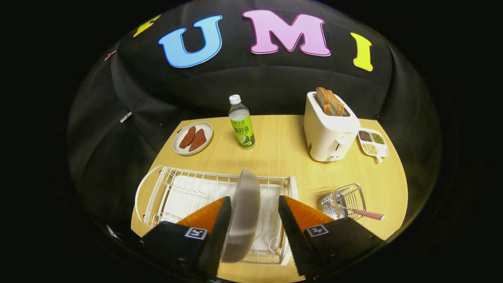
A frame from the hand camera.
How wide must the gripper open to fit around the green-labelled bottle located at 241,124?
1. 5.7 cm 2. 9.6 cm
1.
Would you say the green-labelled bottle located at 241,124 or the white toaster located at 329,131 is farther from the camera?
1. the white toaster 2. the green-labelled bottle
2.
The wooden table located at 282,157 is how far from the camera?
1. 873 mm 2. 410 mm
2.
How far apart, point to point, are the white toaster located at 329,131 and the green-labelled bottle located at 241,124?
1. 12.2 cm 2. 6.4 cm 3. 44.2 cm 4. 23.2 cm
4.
